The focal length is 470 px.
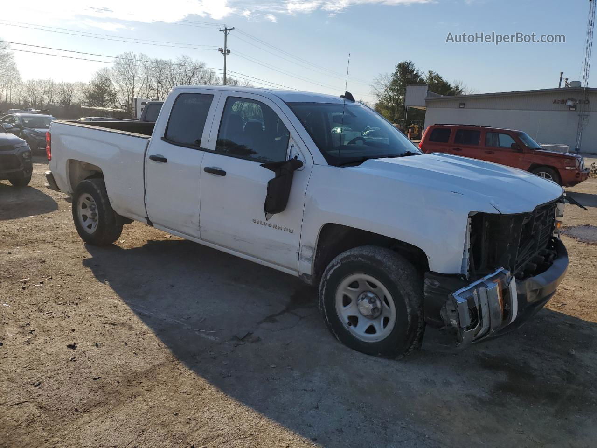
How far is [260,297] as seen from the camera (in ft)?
16.0

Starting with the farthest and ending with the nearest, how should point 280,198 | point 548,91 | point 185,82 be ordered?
point 185,82, point 548,91, point 280,198

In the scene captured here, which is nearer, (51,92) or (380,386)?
(380,386)

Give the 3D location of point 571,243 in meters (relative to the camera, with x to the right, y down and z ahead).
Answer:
(4.37, 0.31, 7.57)

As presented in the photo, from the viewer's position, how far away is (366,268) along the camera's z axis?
3.55 meters

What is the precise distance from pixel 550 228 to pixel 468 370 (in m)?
1.55

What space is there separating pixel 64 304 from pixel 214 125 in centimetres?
223

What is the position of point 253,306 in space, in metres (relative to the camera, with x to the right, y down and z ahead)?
(-0.44, 0.81, 4.64)

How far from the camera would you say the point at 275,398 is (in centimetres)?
317

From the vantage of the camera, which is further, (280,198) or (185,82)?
(185,82)

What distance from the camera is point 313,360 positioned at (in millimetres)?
3654

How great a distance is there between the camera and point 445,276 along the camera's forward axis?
3.24 metres

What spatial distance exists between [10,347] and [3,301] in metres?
1.01

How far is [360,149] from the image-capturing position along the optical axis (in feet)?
14.1

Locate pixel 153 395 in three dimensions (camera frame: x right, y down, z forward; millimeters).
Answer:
(-963, 1137, 3131)

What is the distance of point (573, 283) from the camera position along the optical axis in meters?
5.67

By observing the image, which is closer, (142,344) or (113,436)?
(113,436)

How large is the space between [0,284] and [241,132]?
2964 mm

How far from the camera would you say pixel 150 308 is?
4480 millimetres

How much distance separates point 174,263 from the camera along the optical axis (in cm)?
578

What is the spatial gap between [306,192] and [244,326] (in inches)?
52.2

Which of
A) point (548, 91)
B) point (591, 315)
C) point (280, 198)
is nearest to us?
point (280, 198)

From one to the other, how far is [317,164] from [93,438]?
2.48m
